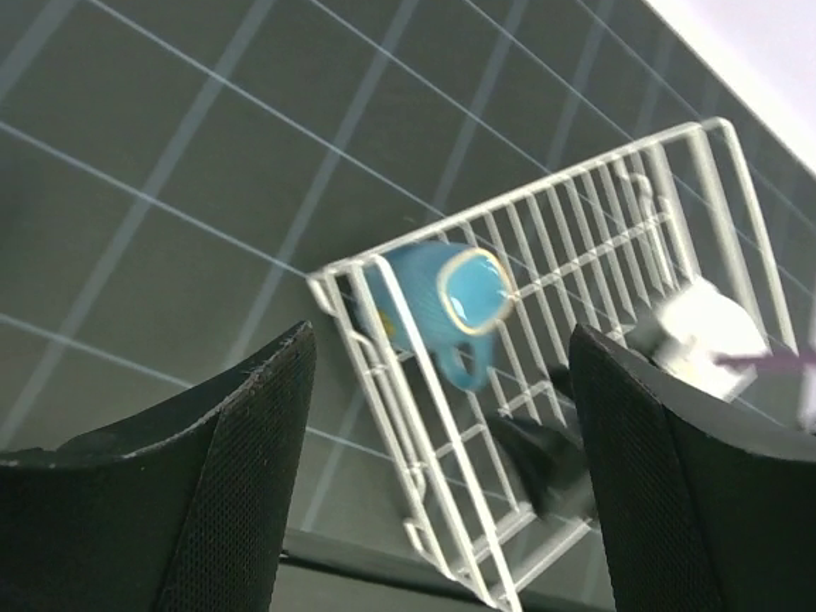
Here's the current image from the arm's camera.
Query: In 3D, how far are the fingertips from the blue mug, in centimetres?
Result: ~19 cm
